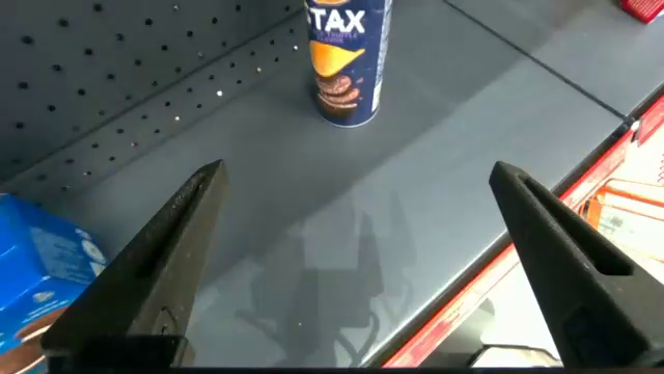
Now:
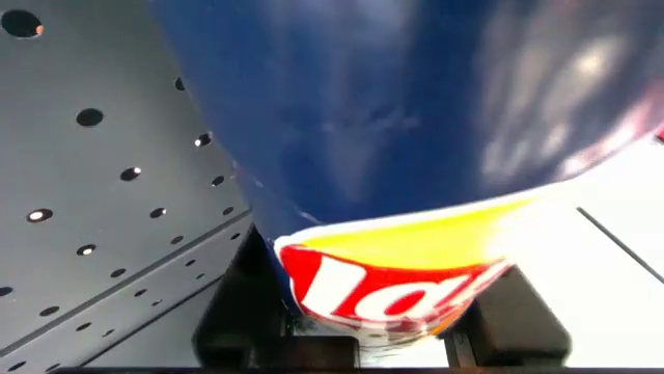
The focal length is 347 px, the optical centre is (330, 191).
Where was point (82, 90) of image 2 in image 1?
out of view
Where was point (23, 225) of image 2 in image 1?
out of view
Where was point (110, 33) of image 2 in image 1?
out of view
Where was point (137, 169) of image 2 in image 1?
out of view
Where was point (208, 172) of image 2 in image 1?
out of view
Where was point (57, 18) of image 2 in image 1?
out of view
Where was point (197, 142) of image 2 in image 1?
out of view
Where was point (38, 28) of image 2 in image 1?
out of view
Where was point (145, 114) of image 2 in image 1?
out of view
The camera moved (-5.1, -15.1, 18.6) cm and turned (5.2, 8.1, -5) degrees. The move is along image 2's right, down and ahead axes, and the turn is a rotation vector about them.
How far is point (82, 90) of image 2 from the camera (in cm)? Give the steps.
In image 1: out of view, so can't triangulate
Depth by eye ≈ 7.3 cm
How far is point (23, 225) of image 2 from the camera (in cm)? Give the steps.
In image 1: out of view, so can't triangulate
Depth by eye ≈ 9.0 cm
